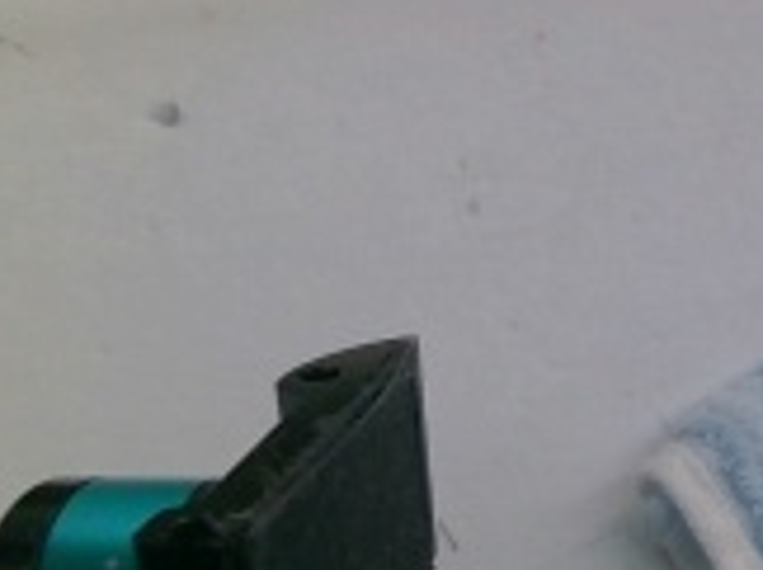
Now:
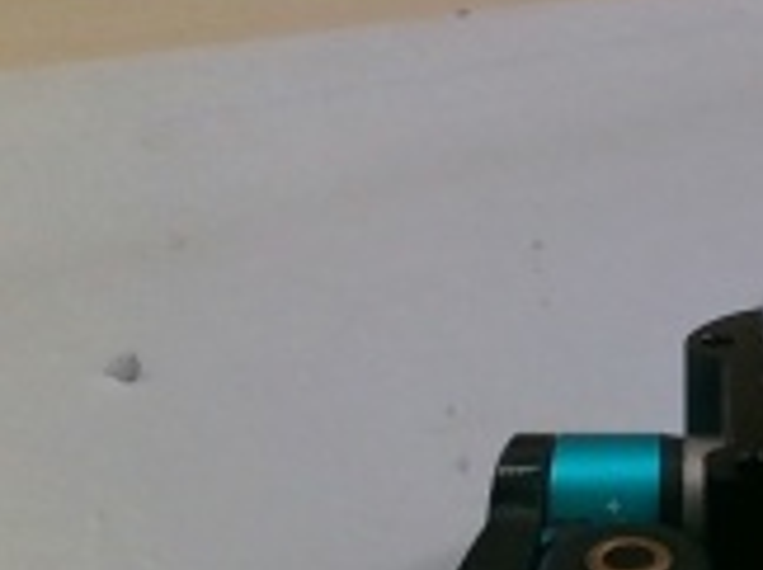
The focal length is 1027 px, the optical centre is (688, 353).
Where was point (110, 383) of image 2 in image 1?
[153, 125]
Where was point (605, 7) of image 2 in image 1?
out of view
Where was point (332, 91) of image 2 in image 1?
out of view
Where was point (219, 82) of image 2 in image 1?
out of view
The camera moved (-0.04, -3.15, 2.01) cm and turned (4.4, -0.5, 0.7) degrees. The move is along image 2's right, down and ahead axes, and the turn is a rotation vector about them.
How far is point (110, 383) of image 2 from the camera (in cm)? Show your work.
In image 1: (153, 125)
Lens distortion: small
With the camera's turn undone = (153, 125) rotated by (-4.4, 0.5, -0.7) degrees = (169, 214)
Parallax in y = 214 - 383 = -169 px
Pixels from centre = 214 - 353 = -139 px
Depth = (focal length * move down - pixels from centre * move ahead) / parallax = (1027 * (-3.15) - (-139) * 2.01) / (-169) = (-3235.05 - (-279.39)) / (-169) = -2955.66 / (-169) = 17.5 cm
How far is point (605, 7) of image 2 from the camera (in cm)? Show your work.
In image 1: out of view, so can't triangulate
Depth by eye ~ 30.7 cm
